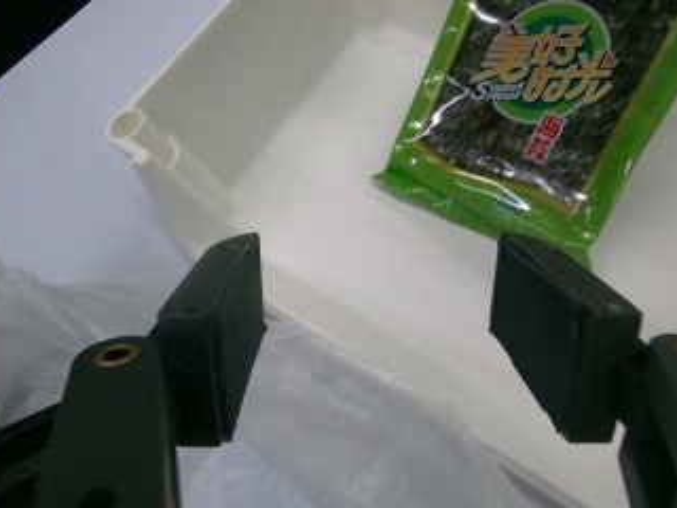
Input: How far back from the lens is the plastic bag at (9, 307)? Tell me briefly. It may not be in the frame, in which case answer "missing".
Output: It's roughly 201mm from the lens.
